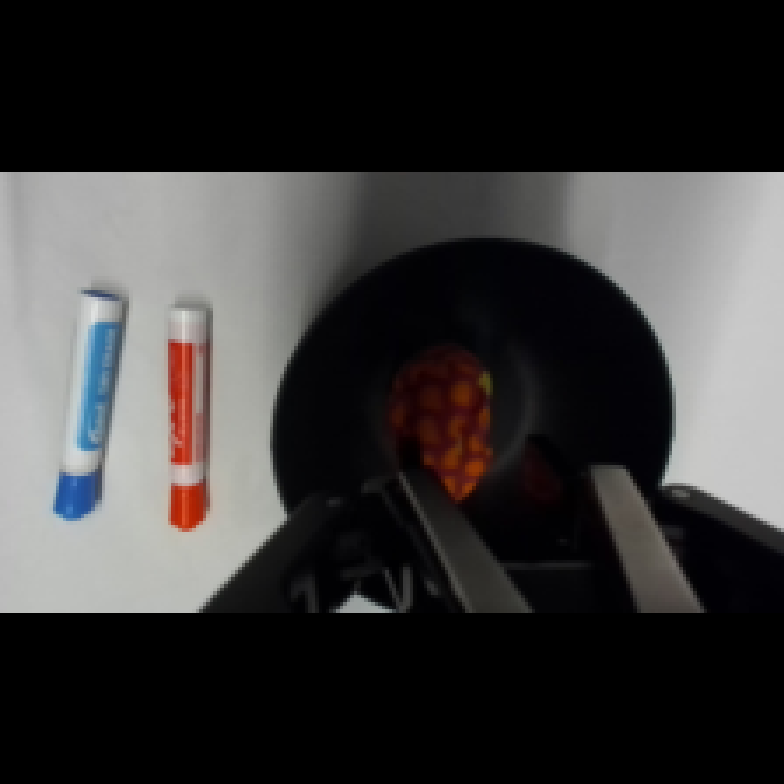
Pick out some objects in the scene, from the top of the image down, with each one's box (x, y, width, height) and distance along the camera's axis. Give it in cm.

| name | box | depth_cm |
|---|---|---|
| black bowl | [273, 238, 403, 294] | 21.2 |
| blue dry erase marker | [52, 290, 74, 232] | 20.0 |
| red dry erase marker | [168, 308, 42, 224] | 20.4 |

